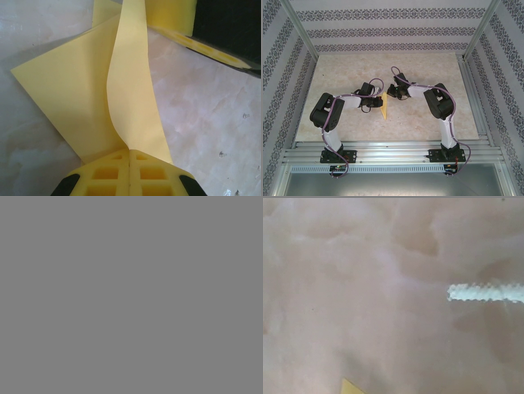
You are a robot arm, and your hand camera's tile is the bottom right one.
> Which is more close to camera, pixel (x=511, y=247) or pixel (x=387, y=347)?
Pixel (x=511, y=247).
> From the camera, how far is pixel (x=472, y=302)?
Around 0.078 m.
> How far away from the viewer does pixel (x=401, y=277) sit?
Around 0.091 m.
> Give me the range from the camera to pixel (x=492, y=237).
Around 0.073 m.
